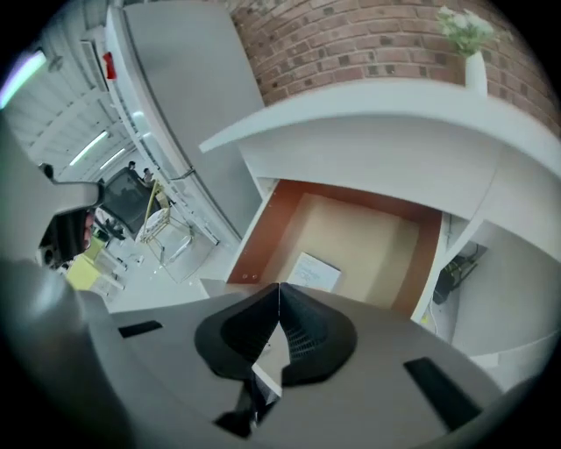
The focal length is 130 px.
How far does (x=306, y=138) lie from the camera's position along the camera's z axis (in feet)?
0.412

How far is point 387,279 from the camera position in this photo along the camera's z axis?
0.185m

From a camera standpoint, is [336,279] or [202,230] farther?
[202,230]

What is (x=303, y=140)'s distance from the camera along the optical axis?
130 mm

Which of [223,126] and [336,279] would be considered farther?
[223,126]

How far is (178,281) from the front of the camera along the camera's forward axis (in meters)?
1.005

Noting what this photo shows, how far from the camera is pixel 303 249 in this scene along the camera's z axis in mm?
297

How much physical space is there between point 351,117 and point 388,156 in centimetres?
4.4

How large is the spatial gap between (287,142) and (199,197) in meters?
0.481

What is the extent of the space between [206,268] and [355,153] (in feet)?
4.131

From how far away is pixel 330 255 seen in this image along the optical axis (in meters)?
0.258

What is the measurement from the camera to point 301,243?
1.001ft

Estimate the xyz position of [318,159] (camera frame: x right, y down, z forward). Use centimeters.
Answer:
(4.3, -7.0, 13.6)

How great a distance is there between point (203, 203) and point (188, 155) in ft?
0.648

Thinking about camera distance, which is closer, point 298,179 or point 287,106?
point 287,106

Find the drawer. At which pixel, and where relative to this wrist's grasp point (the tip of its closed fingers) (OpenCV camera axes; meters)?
[367, 242], offset (0.174, -0.013, 0.119)

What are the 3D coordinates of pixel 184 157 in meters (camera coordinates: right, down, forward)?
(-0.349, -0.234, 0.393)

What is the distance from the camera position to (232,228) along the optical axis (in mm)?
648
